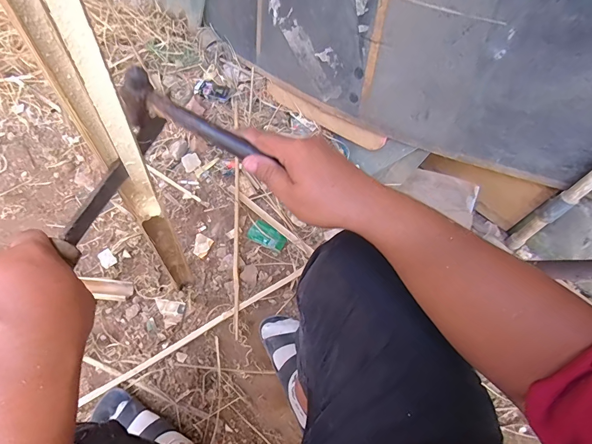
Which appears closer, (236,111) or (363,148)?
(363,148)

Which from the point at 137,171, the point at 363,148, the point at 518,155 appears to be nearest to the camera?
the point at 137,171

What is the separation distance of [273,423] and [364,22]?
2.827ft

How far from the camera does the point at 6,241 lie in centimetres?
87.3

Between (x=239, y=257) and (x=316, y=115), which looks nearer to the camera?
(x=239, y=257)

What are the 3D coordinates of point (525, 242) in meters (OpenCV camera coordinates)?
(0.568, 0.051, 0.907)

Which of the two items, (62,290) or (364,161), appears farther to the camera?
(364,161)

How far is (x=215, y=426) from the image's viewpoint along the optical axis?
679mm

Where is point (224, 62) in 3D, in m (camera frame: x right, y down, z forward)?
(-0.242, -0.537, 1.168)

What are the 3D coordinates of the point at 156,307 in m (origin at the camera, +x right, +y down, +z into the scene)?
(-0.323, 0.197, 0.792)

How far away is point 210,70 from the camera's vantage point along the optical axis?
1.137m

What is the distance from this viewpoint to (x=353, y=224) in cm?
30.7

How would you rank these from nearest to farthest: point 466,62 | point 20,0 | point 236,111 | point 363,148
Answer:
point 20,0 < point 466,62 < point 363,148 < point 236,111

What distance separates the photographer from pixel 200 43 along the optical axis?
3.962 feet

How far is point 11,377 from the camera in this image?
0.195 metres

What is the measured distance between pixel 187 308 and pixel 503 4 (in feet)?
2.722

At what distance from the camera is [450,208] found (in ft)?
3.006

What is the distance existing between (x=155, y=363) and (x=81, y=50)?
0.664 meters

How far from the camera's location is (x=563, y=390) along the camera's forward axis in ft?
0.941

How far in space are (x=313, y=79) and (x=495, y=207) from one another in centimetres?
57.6

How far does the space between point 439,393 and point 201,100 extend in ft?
3.254

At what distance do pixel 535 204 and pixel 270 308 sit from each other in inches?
26.28

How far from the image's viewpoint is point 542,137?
2.316 feet
